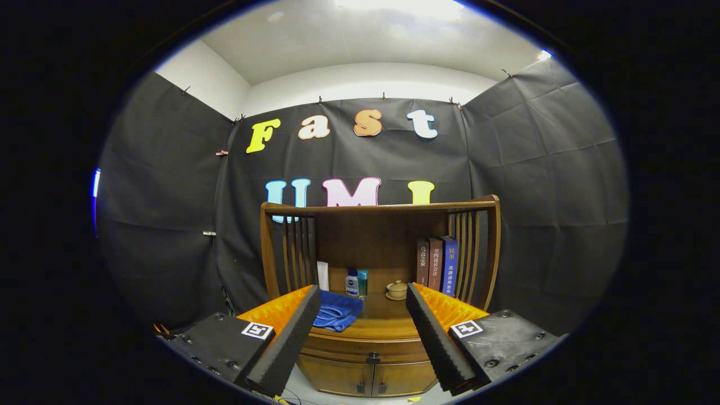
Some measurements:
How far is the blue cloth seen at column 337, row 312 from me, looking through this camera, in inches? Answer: 16.7 in
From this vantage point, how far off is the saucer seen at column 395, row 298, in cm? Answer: 57.6 cm
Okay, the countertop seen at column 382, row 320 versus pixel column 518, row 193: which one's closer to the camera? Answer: the countertop seen at column 382, row 320
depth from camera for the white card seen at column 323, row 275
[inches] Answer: 25.1 in
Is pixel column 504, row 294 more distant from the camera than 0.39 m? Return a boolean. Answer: true
